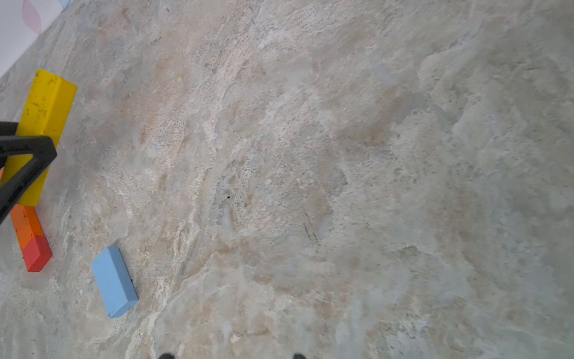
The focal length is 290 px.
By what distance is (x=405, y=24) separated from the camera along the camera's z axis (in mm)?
250

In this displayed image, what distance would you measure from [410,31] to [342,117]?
7.5 cm

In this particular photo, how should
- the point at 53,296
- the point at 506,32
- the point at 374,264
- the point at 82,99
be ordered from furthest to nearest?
the point at 82,99, the point at 53,296, the point at 506,32, the point at 374,264

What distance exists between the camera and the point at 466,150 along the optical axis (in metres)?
0.214

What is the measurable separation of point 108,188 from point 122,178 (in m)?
0.024

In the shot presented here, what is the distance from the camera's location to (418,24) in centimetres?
24.7

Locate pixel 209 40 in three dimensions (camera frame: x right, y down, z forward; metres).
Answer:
(-0.086, -0.138, 0.309)

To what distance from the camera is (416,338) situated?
190 millimetres

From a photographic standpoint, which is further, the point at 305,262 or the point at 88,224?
the point at 88,224

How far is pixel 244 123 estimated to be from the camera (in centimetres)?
27.0

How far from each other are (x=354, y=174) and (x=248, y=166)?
8.9 cm

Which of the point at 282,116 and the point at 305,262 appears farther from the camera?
the point at 282,116

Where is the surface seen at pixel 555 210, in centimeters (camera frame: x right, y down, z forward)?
(14.9, 1.8, 19.3)

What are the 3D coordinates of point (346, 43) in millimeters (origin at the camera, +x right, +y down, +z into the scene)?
(45, -104, 261)

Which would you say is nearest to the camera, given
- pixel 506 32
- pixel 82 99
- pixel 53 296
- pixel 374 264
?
pixel 374 264

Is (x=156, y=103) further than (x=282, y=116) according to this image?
Yes

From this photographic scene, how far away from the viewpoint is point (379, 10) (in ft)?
0.853

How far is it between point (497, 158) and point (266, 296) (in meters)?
0.175

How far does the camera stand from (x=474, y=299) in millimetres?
190

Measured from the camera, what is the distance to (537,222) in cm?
19.3

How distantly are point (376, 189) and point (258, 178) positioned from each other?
9.4cm

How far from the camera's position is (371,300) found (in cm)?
20.2

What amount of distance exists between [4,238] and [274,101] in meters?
0.416
